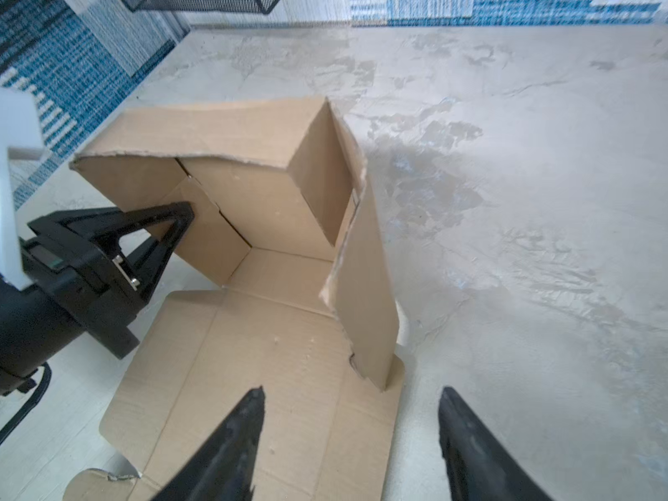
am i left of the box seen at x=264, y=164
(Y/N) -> N
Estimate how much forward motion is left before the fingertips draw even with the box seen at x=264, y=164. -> ~6.2 cm
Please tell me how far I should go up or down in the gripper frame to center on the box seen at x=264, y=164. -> 6.3 cm up
